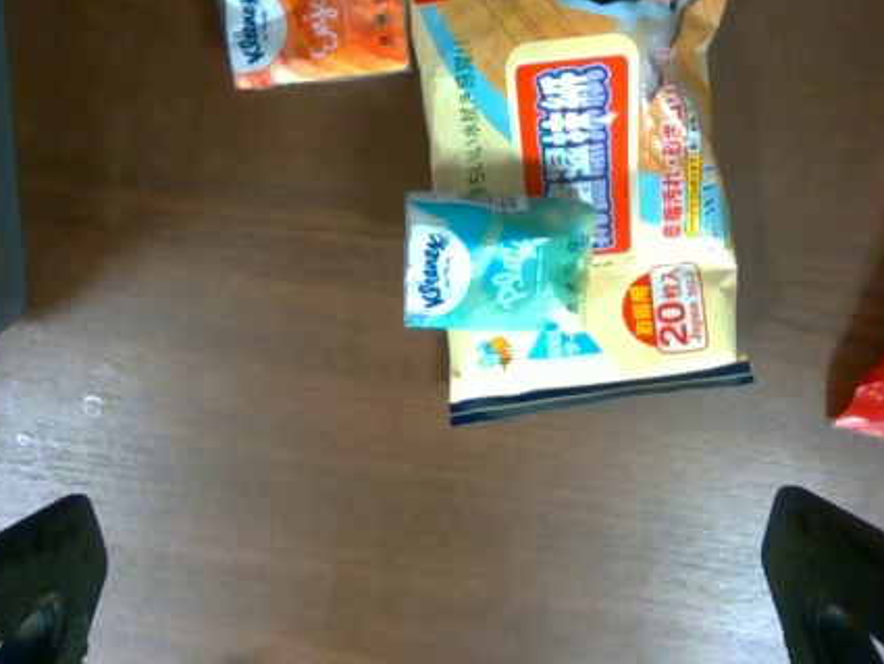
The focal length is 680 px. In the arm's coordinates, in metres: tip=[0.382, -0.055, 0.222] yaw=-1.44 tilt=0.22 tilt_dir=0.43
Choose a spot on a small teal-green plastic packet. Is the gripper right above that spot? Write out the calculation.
Small teal-green plastic packet: pixel (500, 250)
Going straight down, the gripper lands at: (465, 269)
Offset right in the picture ≈ 0.013 m
Offset up in the picture ≈ 0.007 m
Picture right, in the arm's axes = (cos(yaw), sin(yaw)) = (cos(-1.44), sin(-1.44)) = (0.130, -0.991)
Picture up, in the arm's axes = (-sin(yaw), cos(yaw)) = (0.991, 0.130)
Move = offset right × picture right + offset up × picture up = 0.013 × (0.130, -0.991) + 0.007 × (0.991, 0.130) = (0.009, -0.012) m
New position = tip + move = (0.382, -0.055) + (0.009, -0.012) = (0.391, -0.067) m
Length of the move = √(0.009² + (-0.012)²) = 0.015 m
Lined up (within 0.02 m)? 0.015 < 0.02, so yes
